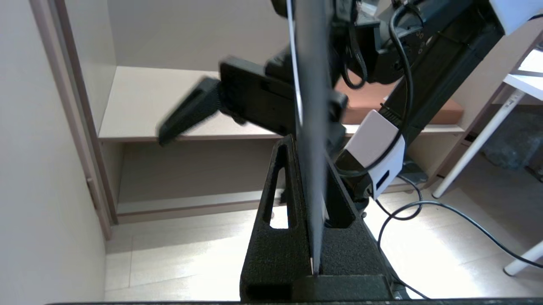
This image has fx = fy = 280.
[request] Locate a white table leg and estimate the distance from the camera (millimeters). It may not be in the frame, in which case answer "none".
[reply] (479,143), 1254 mm
